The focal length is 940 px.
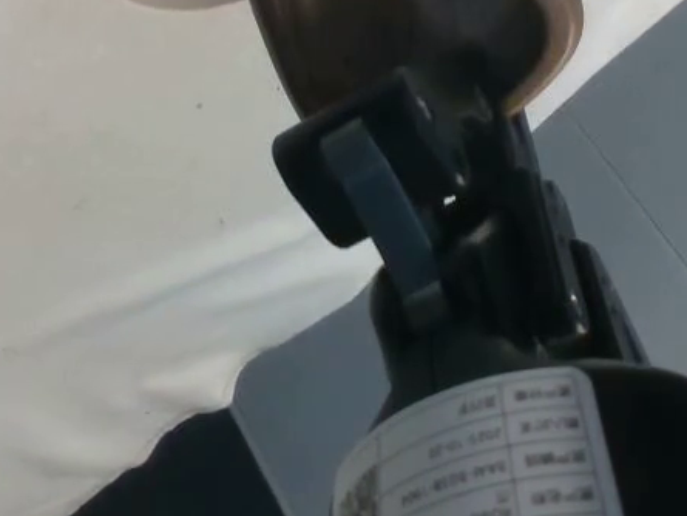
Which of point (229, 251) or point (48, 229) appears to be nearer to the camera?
point (48, 229)

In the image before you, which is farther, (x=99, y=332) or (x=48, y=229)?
(x=99, y=332)

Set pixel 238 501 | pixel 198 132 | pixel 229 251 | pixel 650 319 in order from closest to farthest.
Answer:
pixel 198 132 → pixel 229 251 → pixel 650 319 → pixel 238 501

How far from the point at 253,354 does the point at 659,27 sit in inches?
29.81

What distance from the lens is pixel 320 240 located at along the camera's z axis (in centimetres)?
75.2

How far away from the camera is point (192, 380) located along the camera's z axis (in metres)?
0.899

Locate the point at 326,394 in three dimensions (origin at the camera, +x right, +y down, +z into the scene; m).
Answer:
(-0.030, 0.240, 1.654)

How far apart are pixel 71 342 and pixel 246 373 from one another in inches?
43.63

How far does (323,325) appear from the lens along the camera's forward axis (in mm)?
1644

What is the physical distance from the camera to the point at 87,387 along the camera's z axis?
76.5 cm

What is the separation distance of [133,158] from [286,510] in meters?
1.327

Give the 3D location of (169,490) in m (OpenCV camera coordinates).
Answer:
(-0.310, 0.413, 1.692)

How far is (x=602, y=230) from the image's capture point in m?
1.355

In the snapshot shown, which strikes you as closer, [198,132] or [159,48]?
[159,48]

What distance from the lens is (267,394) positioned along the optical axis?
1741 mm

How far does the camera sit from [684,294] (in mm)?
1294

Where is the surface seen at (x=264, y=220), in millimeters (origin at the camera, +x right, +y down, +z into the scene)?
(-56, -27, 663)

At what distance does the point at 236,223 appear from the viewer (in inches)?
25.26

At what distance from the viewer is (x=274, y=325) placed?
875 millimetres

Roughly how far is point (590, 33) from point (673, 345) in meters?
0.747

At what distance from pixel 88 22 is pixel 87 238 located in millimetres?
186

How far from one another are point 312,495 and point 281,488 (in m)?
0.074

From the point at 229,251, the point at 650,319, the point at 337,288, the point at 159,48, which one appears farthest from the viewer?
the point at 650,319
